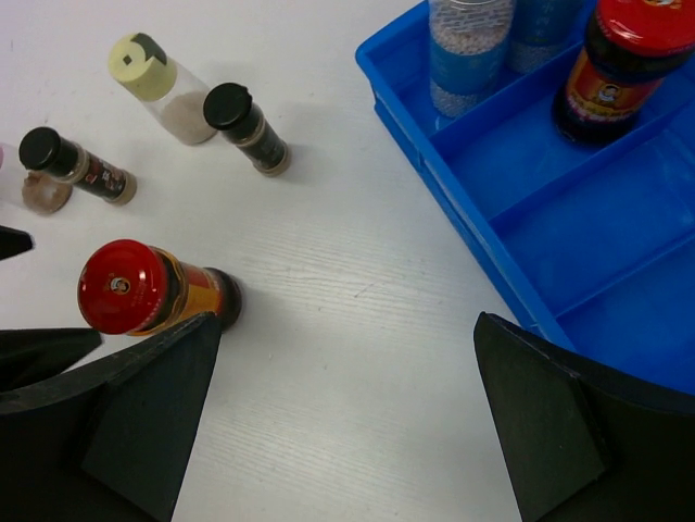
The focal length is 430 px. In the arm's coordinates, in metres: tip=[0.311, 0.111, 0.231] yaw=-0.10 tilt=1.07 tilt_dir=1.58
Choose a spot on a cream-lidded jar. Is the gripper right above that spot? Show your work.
Cream-lidded jar: pixel (162, 82)
Spot straight below the gripper: (401, 336)
Error right in the image ≈ -0.193 m
Error up in the image ≈ 0.217 m
Image right, in the arm's axes = (cos(yaw), sin(yaw)) = (cos(-0.10), sin(-0.10)) = (0.995, -0.100)
Image up, in the arm's axes = (-sin(yaw), cos(yaw)) = (0.100, 0.995)
Move = error right * image right + error up * image up = -0.193 * (0.995, -0.100) + 0.217 * (0.100, 0.995) = (-0.170, 0.235) m
Goal = tip + move = (0.311, 0.111) + (-0.170, 0.235) = (0.141, 0.346) m
Distance to move = sqrt((-0.170)^2 + 0.235^2) = 0.290 m
Lined up (within 0.02 m)? 0.290 >= 0.02, so no
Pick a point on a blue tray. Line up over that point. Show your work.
Blue tray: pixel (565, 207)
Spot straight below the gripper: (401, 336)
Error right in the image ≈ 0.142 m
Error up in the image ≈ 0.106 m
Image right, in the arm's axes = (cos(yaw), sin(yaw)) = (cos(-0.10), sin(-0.10)) = (0.995, -0.100)
Image up, in the arm's axes = (-sin(yaw), cos(yaw)) = (0.100, 0.995)
Move = error right * image right + error up * image up = 0.142 * (0.995, -0.100) + 0.106 * (0.100, 0.995) = (0.152, 0.091) m
Goal = tip + move = (0.311, 0.111) + (0.152, 0.091) = (0.463, 0.202) m
Distance to move = sqrt(0.152^2 + 0.091^2) = 0.177 m
Lined up before the move (within 0.02 m)? 0.177 >= 0.02, so no
